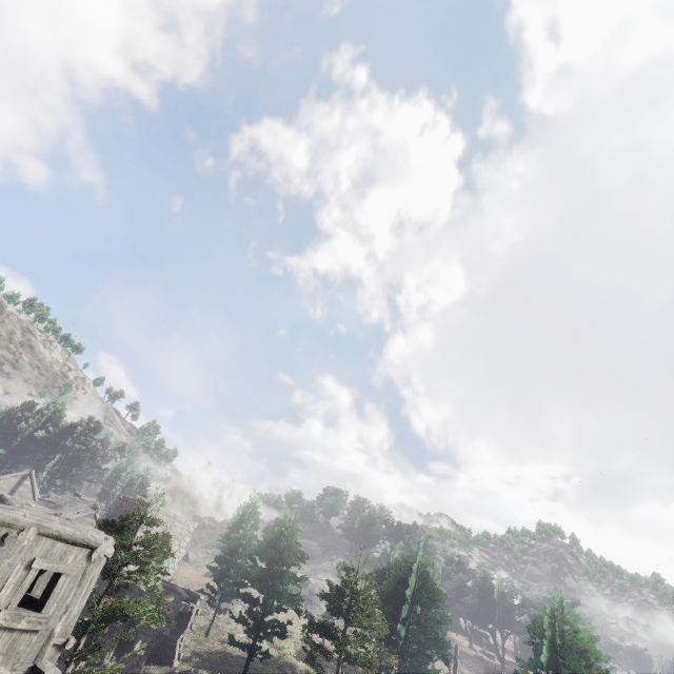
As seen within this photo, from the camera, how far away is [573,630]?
67.8 ft

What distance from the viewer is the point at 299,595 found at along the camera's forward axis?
25203 mm

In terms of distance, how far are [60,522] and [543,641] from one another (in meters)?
25.3

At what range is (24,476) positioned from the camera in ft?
132

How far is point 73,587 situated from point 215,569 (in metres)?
25.5

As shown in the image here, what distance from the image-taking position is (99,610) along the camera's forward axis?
44.2 feet

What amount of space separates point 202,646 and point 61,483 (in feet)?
146

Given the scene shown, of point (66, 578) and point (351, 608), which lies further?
point (351, 608)

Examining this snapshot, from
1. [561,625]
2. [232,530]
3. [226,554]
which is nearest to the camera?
[561,625]

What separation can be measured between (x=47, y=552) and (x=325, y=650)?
16276mm

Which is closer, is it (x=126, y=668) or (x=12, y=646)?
(x=12, y=646)

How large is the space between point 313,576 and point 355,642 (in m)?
58.6

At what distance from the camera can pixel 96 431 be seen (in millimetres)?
55906

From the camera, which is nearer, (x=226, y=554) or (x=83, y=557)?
(x=83, y=557)

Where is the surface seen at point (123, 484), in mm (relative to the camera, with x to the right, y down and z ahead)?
(-39234, 27222, 62000)

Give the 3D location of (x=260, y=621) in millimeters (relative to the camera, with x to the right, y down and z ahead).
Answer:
(-5275, 19680, 23281)

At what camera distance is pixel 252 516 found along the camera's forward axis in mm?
44500

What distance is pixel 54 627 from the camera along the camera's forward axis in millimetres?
9320

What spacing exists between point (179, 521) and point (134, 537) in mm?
15919

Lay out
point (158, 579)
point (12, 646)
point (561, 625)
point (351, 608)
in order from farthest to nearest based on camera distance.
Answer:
point (561, 625), point (351, 608), point (158, 579), point (12, 646)

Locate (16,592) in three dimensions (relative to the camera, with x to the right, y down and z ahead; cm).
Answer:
(-825, 657, 867)

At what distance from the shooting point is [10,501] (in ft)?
32.3

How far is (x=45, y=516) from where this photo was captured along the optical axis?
9.40 m
